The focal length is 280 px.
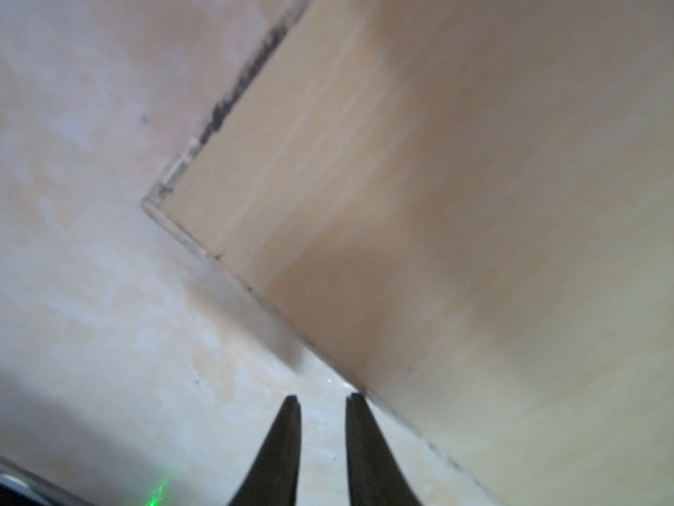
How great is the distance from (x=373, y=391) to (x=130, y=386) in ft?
0.307

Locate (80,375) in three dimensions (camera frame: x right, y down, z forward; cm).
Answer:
(-9.8, 4.3, 10.3)

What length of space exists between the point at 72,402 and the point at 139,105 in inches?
4.41

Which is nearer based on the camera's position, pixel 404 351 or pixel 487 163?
pixel 487 163

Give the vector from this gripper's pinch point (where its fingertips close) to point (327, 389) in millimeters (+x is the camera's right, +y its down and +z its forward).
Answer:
(1, 0, 15)

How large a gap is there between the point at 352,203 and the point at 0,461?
0.186m

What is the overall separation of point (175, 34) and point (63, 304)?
89 millimetres

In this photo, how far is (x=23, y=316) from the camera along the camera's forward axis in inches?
3.66

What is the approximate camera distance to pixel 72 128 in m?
0.073

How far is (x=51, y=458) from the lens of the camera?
0.389ft

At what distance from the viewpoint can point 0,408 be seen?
0.107 metres

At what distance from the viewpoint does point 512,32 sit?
7.0 centimetres

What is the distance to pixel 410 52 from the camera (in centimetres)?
7.0

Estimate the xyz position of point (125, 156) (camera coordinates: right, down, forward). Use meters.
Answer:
(-0.059, -0.025, 0.076)

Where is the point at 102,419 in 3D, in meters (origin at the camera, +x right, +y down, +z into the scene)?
(-0.096, 0.064, 0.111)

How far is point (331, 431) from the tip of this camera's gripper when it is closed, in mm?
30

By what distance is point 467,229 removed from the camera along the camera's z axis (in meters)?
0.088

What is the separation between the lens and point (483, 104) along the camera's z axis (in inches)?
2.96

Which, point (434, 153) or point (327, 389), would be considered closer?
point (434, 153)

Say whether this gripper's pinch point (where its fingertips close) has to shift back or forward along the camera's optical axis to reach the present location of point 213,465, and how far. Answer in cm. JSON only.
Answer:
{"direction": "forward", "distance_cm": 2.8}

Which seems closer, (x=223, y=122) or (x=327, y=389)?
(x=223, y=122)

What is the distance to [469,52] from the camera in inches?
2.79

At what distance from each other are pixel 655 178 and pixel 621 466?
115 millimetres

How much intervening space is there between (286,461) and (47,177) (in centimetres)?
9.9

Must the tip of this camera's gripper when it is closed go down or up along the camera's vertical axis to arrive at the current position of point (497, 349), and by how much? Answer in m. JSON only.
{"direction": "up", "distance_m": 0.018}
